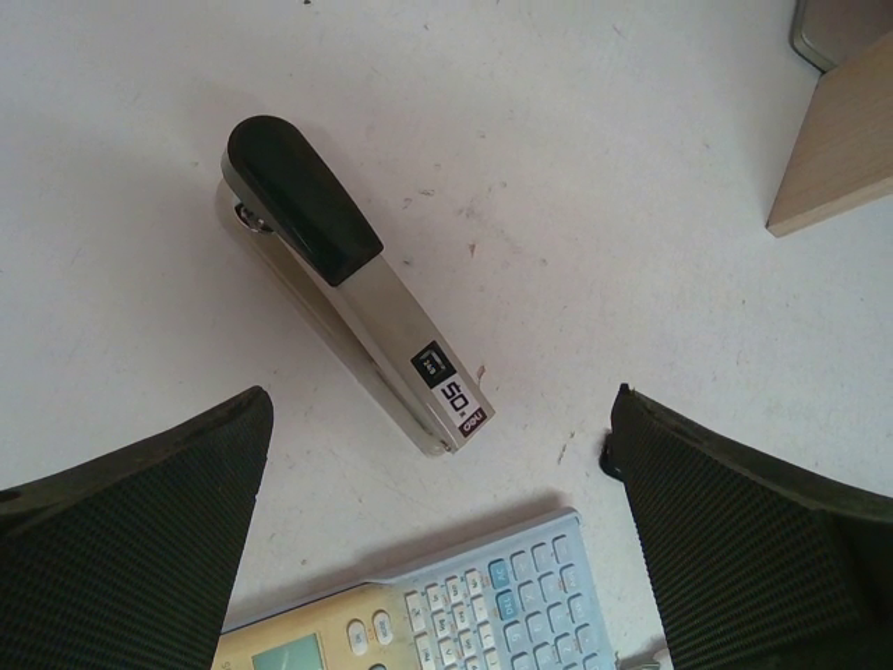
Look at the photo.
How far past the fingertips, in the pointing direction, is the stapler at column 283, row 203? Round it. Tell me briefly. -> 7cm more.
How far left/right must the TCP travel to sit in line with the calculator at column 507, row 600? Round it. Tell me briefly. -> 3cm right, approximately.
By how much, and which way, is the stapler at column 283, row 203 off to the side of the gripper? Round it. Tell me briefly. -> From here, 5cm left.
